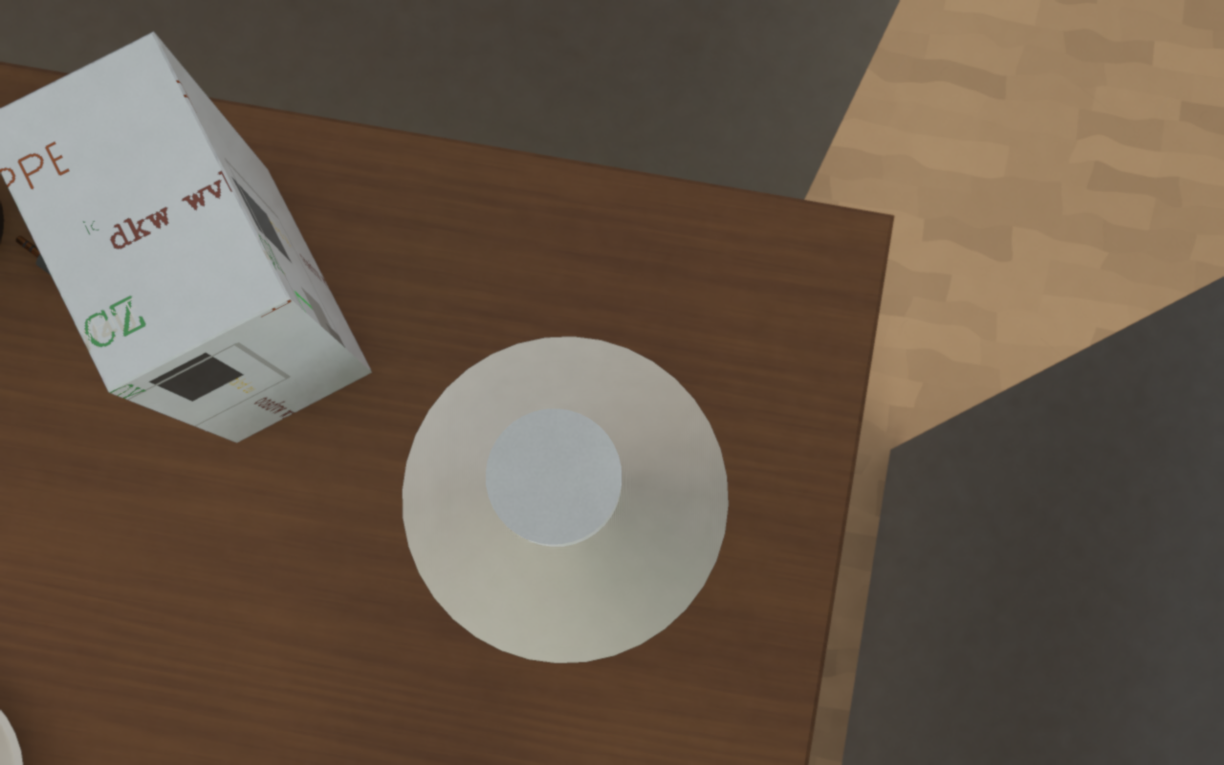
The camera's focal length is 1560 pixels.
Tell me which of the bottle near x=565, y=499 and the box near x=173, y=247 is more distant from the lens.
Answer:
The box
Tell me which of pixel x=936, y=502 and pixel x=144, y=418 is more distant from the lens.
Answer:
Pixel x=936, y=502
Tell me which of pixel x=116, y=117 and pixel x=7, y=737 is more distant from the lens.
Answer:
Pixel x=7, y=737
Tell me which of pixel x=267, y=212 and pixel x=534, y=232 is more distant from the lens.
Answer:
Pixel x=534, y=232
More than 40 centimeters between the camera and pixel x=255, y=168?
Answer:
Yes
